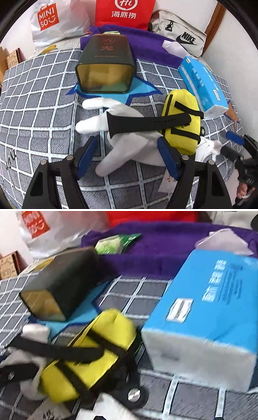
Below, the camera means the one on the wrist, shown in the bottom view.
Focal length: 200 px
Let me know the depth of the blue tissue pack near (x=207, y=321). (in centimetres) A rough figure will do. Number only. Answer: 14
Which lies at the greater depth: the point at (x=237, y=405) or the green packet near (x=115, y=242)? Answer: green packet near (x=115, y=242)
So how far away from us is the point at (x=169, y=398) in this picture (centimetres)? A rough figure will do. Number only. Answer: 16
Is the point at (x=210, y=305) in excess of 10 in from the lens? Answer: No
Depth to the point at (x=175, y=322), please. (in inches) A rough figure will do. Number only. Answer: 6
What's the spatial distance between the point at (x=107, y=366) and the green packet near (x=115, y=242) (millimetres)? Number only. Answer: 291
